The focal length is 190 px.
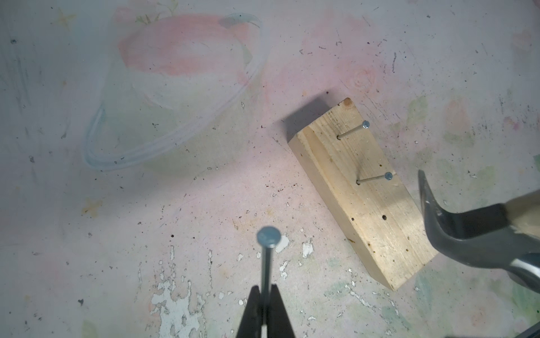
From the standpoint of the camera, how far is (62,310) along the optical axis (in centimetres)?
21.3

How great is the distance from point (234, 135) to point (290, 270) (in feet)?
0.580

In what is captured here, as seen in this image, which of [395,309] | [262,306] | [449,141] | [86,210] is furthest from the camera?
[449,141]

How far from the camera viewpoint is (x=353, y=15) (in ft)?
0.892

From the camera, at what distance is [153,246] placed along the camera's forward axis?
0.226m

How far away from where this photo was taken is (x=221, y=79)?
0.246 metres

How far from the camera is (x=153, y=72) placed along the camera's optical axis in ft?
0.779

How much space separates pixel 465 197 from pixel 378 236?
0.179m

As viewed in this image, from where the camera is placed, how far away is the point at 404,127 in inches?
10.63

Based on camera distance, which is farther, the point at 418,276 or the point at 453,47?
the point at 453,47

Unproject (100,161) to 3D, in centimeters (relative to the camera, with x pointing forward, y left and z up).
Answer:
(22.5, 19.5, 2.2)

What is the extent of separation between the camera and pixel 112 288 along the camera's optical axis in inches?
8.64

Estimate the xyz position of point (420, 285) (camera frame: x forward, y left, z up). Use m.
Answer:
(0.258, -0.215, -0.134)

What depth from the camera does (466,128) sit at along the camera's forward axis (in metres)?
0.281

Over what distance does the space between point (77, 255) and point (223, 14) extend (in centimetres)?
33.0

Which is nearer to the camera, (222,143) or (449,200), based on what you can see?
(222,143)

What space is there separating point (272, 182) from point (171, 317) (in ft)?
0.631

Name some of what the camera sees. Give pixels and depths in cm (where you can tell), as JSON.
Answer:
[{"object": "wood block", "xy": [362, 190], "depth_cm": 21.5}, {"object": "nail", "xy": [267, 258]}]
